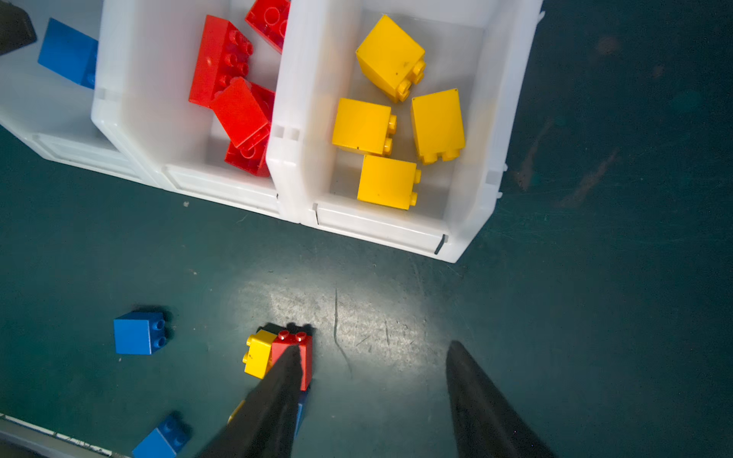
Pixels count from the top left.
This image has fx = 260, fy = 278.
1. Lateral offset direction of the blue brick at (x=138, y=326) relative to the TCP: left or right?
Left, that's it.
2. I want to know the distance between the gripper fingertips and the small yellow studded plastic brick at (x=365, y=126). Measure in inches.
5.7 in away.
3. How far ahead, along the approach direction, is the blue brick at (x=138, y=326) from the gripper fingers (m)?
0.110 m more.
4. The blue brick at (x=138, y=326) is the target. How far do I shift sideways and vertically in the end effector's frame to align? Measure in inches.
You'd move 8.3 in to the left and 4.3 in down.
